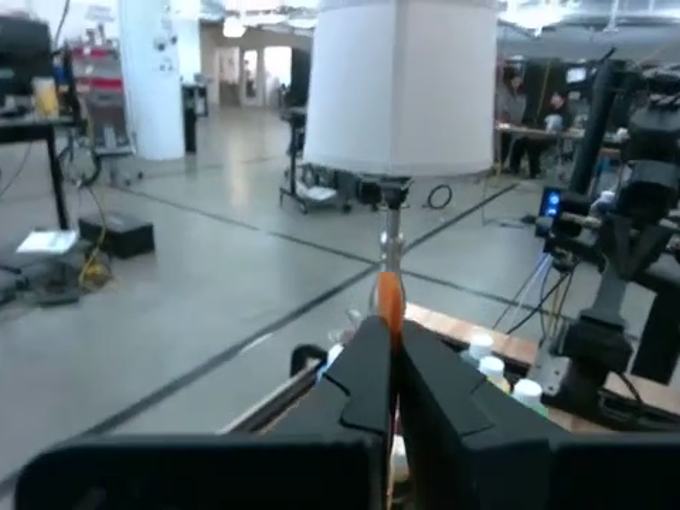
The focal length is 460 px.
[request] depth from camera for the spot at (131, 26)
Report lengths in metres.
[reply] 4.27
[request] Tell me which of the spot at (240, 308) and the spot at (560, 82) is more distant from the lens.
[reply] spot at (560, 82)
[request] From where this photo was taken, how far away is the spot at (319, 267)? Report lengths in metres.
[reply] 3.33
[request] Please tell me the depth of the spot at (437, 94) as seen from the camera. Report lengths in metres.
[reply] 0.50
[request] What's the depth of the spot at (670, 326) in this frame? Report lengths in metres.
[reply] 0.87
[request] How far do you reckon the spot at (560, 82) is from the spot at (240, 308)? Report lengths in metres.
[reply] 3.88
